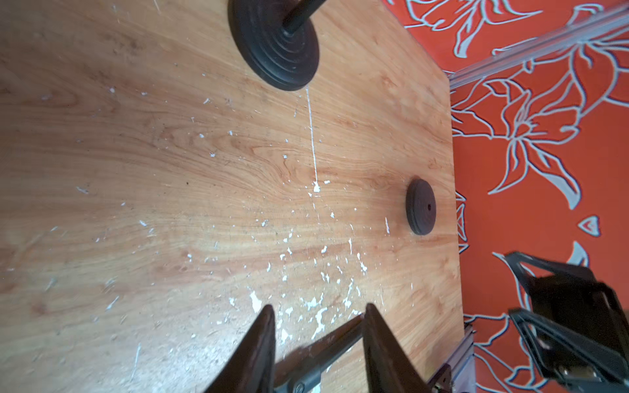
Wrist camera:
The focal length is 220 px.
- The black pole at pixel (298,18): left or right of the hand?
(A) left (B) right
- (A) left
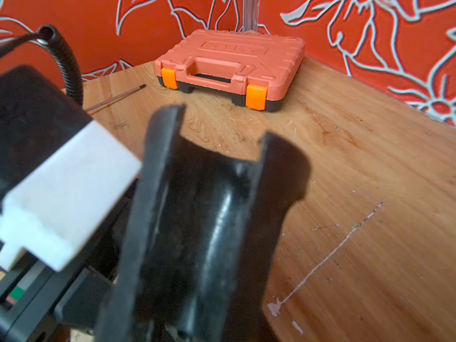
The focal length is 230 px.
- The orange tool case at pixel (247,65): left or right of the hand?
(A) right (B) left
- (A) right
